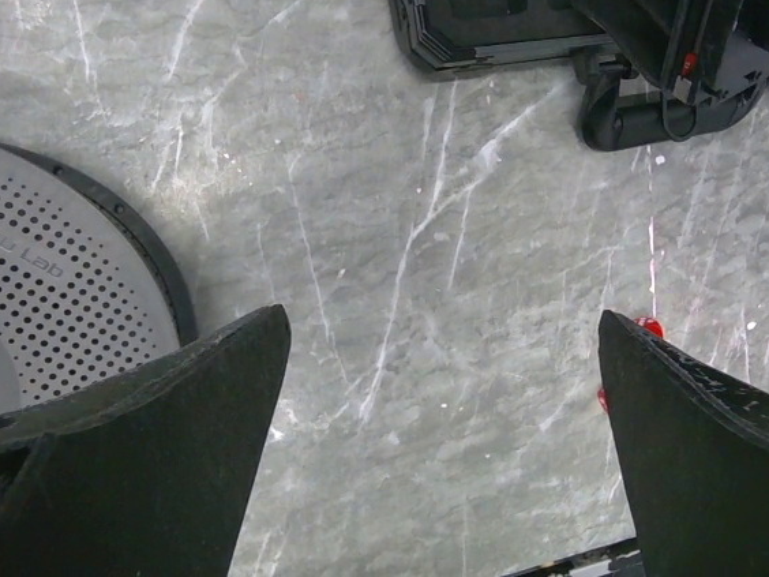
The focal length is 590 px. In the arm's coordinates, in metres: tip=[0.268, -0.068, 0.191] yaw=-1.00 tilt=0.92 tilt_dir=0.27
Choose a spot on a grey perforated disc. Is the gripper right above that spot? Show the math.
Grey perforated disc: at (22, 284)
Going straight down, the gripper lands at: (335, 278)
Gap right in the image ≈ -0.123 m
Gap up in the image ≈ 0.003 m
Image right, in the arm's axes = (cos(yaw), sin(yaw)) = (cos(-1.00), sin(-1.00)) = (0.540, -0.841)
Image up, in the arm's axes = (-sin(yaw), cos(yaw)) = (0.841, 0.540)
Move = gap right × image right + gap up × image up = -0.123 × (0.540, -0.841) + 0.003 × (0.841, 0.540) = (-0.064, 0.105) m
Goal = tip + move = (0.268, -0.068) + (-0.064, 0.105) = (0.204, 0.037) m
Length of the move = √((-0.064)² + 0.105²) = 0.123 m
Lined up (within 0.02 m)? 0.123 ≥ 0.02, so no
